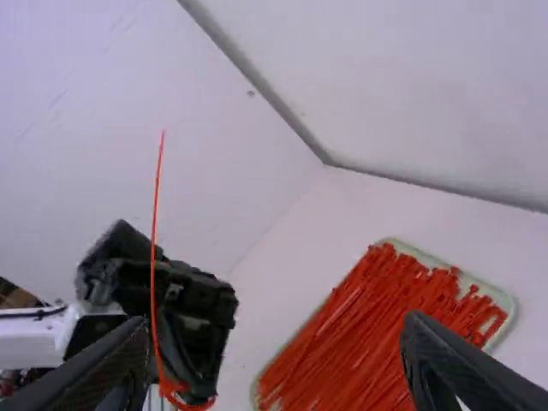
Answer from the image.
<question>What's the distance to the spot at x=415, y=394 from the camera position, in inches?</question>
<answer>Roughly 3.4 in</answer>
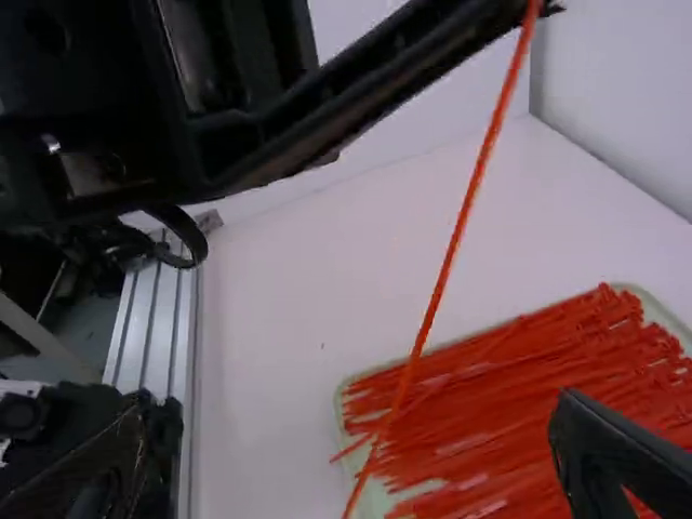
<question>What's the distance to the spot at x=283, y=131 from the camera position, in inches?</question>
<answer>Roughly 3.0 in</answer>
